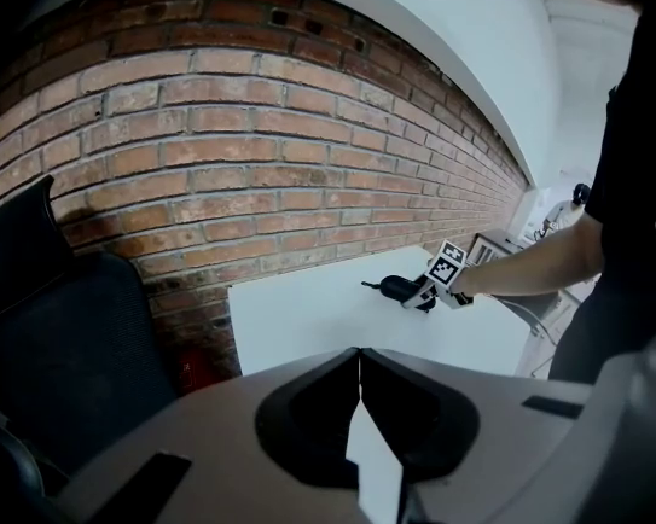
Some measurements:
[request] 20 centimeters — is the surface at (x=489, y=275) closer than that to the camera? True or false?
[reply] false
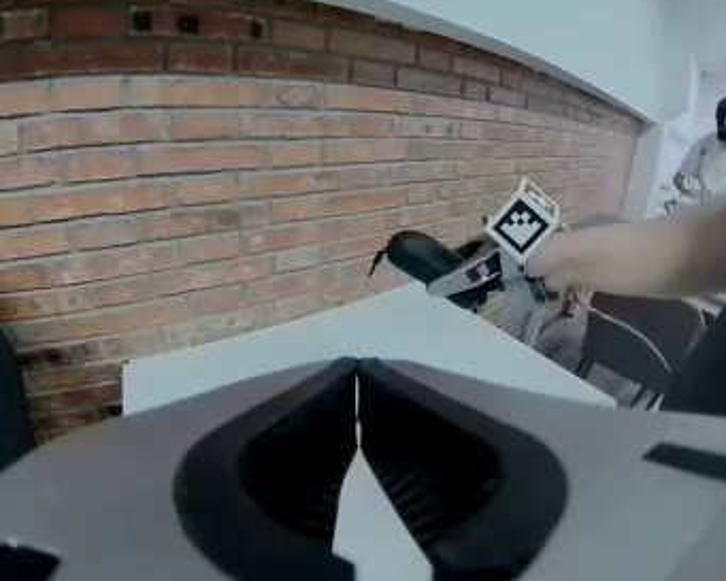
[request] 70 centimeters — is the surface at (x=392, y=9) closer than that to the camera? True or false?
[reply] true
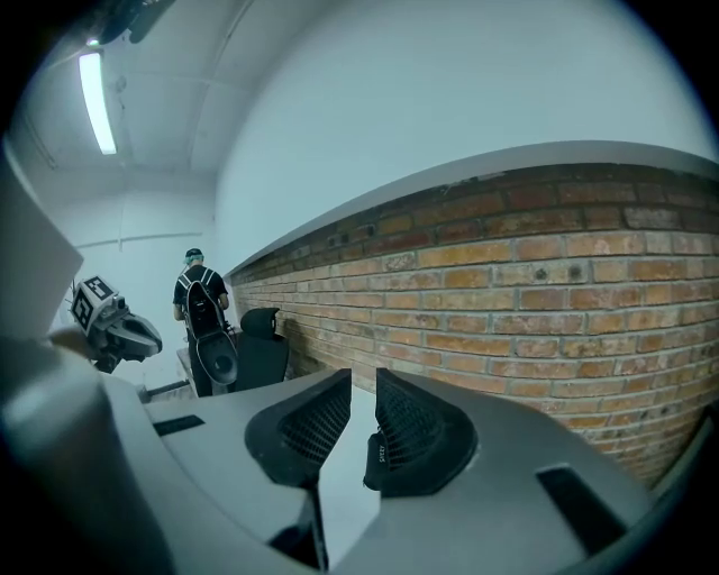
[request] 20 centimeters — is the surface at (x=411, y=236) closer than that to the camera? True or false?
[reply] false
